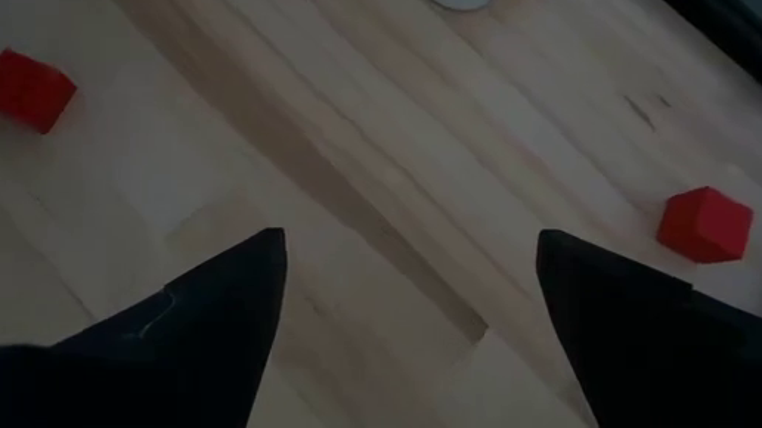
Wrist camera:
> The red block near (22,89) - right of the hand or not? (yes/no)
no
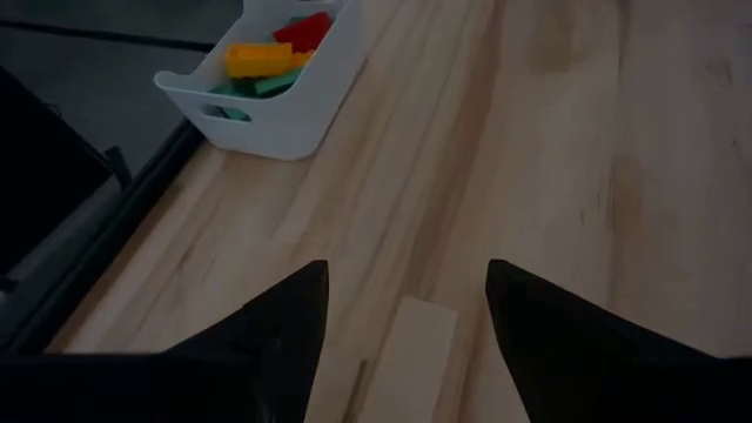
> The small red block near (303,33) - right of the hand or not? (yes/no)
no
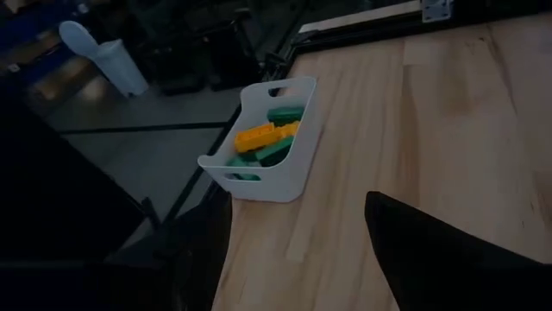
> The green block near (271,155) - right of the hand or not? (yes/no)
no
